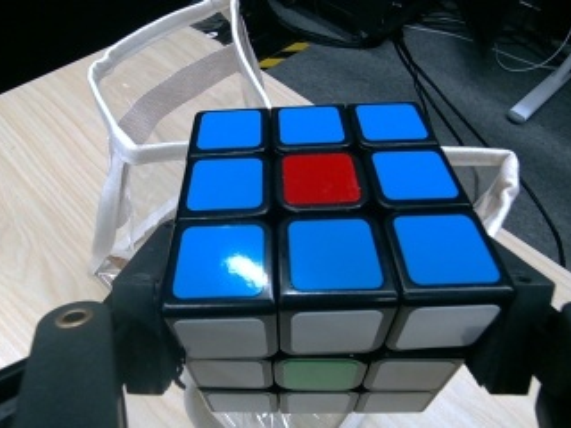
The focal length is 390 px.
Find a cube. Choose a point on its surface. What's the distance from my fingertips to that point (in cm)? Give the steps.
Where the fingertips would meet: pixel (309, 243), depth ≈ 11.2 cm
Cube: pixel (331, 248), depth ≈ 7.1 cm
Ahead = object depth − fingertip depth = 7.1 − 11.2 = -4.1 cm
Right of the fingertips ≈ 0.1 cm
Down from the fingertips ≈ -0.2 cm
Total distance = √(ahead² + right² + down²) = √((-4.1)² + 0.1² + (-0.2)²) = 4.1 cm
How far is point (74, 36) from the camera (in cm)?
74.9
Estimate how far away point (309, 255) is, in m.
0.07
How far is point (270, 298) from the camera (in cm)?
6.6
